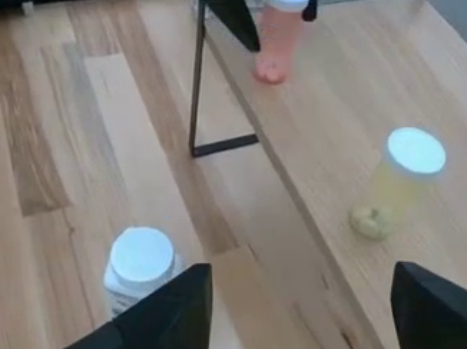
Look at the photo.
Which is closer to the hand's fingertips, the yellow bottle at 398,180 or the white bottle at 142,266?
The yellow bottle

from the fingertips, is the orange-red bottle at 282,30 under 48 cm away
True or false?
True

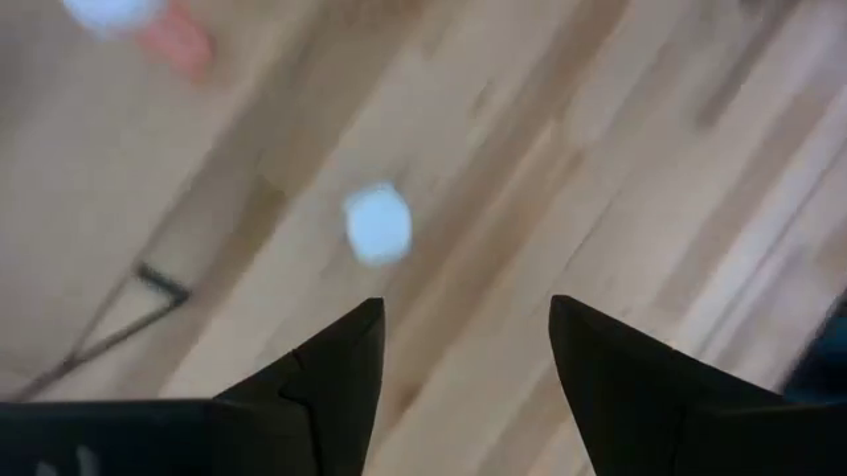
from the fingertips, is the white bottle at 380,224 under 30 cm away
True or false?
True

